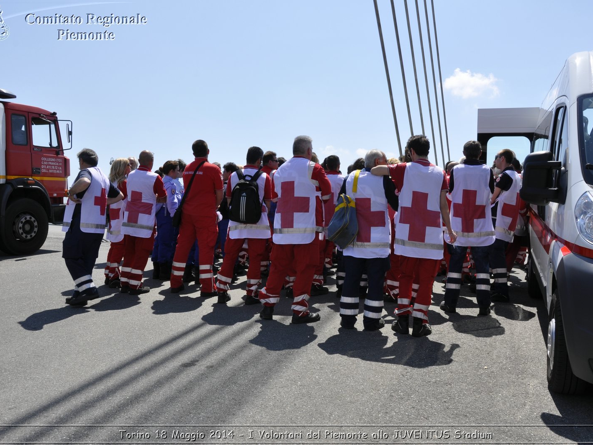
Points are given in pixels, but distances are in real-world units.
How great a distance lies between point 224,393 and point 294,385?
50cm

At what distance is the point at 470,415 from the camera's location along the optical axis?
3.31 meters

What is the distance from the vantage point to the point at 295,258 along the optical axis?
19.0 feet

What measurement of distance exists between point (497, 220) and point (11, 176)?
9.66 metres

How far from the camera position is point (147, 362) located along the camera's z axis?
14.4 feet

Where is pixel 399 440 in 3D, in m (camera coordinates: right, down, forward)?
(0.58, 1.23, 3.03)

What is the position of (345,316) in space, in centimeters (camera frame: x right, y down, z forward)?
(50, 95, 544)

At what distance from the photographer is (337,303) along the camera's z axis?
6882 millimetres

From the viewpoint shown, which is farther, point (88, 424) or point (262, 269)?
point (262, 269)

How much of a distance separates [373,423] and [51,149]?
1111cm

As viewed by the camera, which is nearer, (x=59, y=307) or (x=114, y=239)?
(x=59, y=307)

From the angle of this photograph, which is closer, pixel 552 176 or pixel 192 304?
pixel 552 176

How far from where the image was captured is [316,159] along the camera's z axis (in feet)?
26.1

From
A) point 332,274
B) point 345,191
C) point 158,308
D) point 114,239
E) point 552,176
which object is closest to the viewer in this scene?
point 552,176

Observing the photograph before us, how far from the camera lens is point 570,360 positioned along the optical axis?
3.24 meters

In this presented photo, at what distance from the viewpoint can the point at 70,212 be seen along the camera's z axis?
6.59m

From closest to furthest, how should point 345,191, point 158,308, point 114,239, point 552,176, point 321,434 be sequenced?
1. point 321,434
2. point 552,176
3. point 345,191
4. point 158,308
5. point 114,239

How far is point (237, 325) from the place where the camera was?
5.61 meters

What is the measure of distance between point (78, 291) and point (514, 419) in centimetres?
515

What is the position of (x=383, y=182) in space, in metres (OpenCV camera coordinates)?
(0.86, -0.39, 5.28)

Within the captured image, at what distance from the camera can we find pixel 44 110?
39.7ft

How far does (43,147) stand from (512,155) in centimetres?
985

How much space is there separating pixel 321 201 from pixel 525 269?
5.02m
